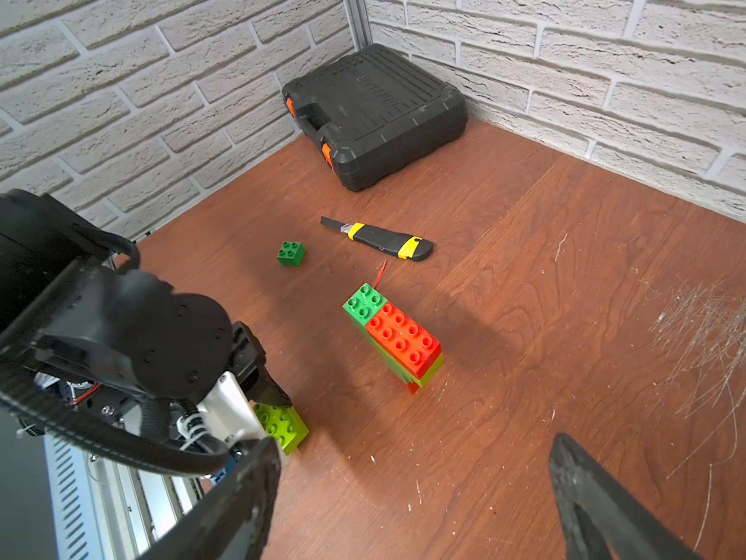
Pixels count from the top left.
In this image, is the black-and-yellow utility knife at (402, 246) less than 100 cm from the tips of the fingers? (yes/no)
yes
Is the gripper currently to the right of the green square brick at (364, 304), so that it must move left? (yes/no)
yes
Determine if the end effector, advanced 37 cm along its pointing direction, would still be short of the green square brick at (364, 304). (yes/no)
no
